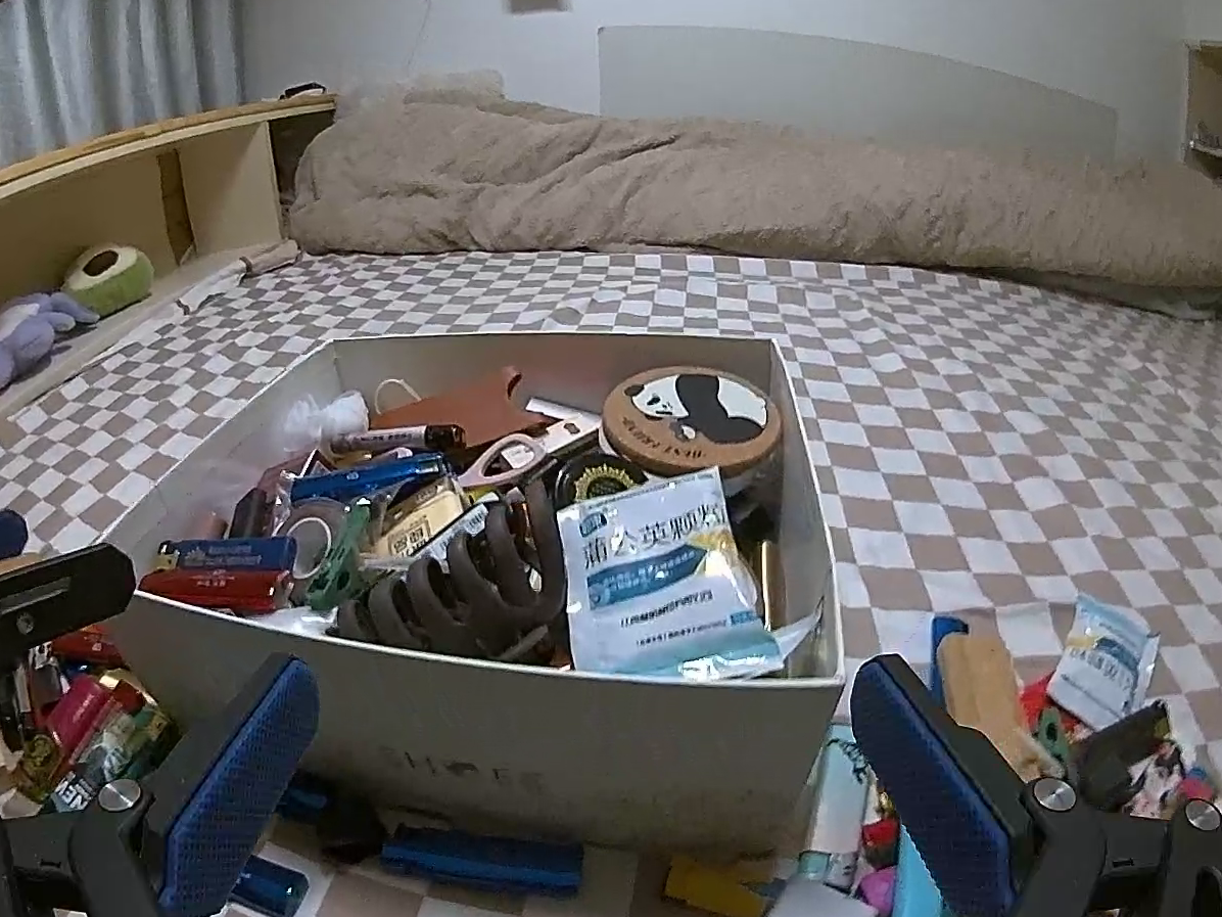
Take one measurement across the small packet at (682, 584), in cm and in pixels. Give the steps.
Real span ≈ 6.4 cm
Edge pixels: (567, 614), (746, 568)
Span in pixels = √((746 - 567)² + (614 - 568)²) = 185 px
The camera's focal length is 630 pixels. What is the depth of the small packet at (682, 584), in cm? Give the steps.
Depth = focal length · real span / span in pixels = 630 · 6.4 / 185 = 21.8 cm
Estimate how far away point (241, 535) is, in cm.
28.5
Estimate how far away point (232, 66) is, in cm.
108.6
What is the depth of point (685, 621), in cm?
19.8
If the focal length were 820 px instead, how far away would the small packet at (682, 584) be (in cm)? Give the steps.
Depth = focal length · real span / span in pixels = 820 · 6.4 / 185 = 28.4 cm
